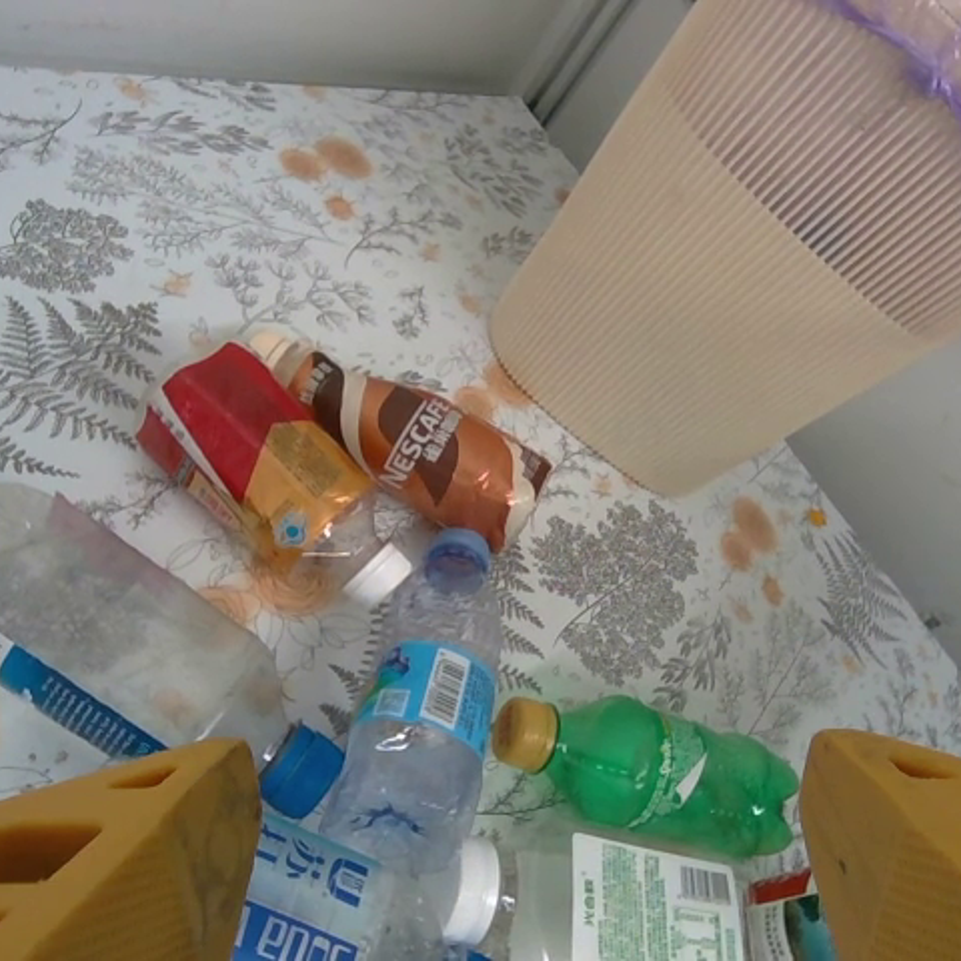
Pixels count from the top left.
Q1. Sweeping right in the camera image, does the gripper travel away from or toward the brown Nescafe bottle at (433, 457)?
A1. away from

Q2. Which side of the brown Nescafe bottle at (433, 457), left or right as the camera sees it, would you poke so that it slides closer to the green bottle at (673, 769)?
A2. left

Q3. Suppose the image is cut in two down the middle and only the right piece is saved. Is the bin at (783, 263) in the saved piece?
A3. yes

